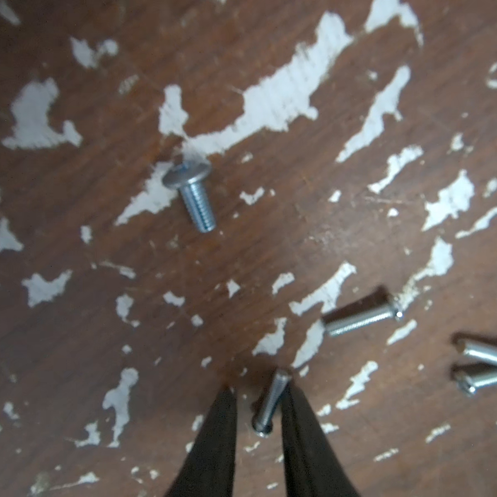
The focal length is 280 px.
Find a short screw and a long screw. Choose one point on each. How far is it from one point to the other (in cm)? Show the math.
Short screw: pixel (261, 420), depth ≈ 9.2 cm
Long screw: pixel (386, 311), depth ≈ 8.2 cm
Offset in the image plane ≈ 5.1 cm
Depth offset = 9.2 − 8.2 = 1.0 cm
Distance = √(offset in the image plane² + depth offset²) = √(5.1² + 1.0²) = 5.2 cm
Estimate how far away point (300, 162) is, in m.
0.070
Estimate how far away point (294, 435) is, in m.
0.075
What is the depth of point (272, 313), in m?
0.084
